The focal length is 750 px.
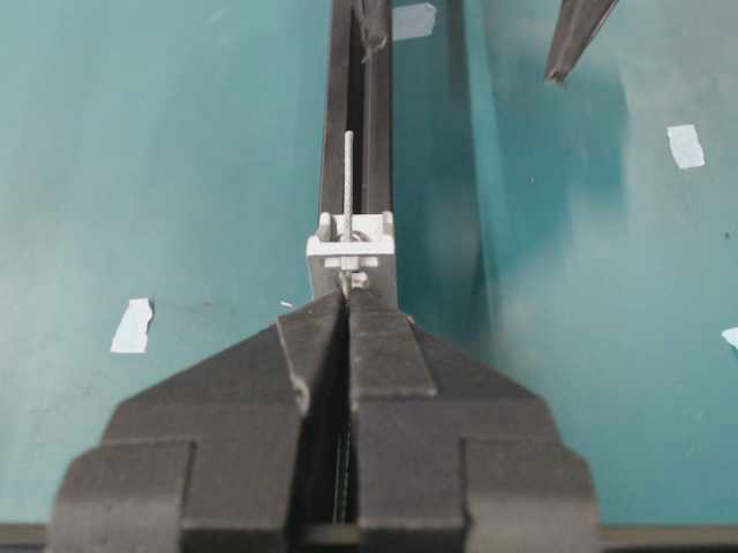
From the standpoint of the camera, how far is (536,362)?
215mm

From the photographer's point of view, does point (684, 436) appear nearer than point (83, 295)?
Yes

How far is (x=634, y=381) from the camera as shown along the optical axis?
8.29 inches

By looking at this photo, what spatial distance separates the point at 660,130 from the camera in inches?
10.05

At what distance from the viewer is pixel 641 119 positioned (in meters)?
0.26

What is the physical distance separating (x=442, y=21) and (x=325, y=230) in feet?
0.45

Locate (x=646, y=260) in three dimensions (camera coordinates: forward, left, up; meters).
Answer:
(0.230, -0.087, 0.008)

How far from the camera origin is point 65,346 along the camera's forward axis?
224 mm

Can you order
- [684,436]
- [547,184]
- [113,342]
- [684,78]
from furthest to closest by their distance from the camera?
1. [684,78]
2. [547,184]
3. [113,342]
4. [684,436]

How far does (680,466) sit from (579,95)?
134 millimetres

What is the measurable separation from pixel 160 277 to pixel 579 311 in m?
0.13

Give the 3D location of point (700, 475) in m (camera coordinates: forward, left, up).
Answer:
(0.197, -0.089, -0.050)

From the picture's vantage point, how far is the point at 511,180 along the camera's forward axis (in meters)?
0.25

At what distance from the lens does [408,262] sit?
0.23 m

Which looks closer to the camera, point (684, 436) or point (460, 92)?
point (684, 436)

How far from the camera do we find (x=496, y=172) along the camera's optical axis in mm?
250

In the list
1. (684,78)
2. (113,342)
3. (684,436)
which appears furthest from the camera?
(684,78)

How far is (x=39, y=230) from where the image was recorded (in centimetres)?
24.5

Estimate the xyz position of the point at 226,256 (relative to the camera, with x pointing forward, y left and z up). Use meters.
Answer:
(0.237, 0.044, 0.010)

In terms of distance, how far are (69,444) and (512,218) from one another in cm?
14.9

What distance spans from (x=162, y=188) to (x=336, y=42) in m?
0.08

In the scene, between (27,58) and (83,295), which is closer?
(83,295)

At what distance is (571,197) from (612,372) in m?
0.06
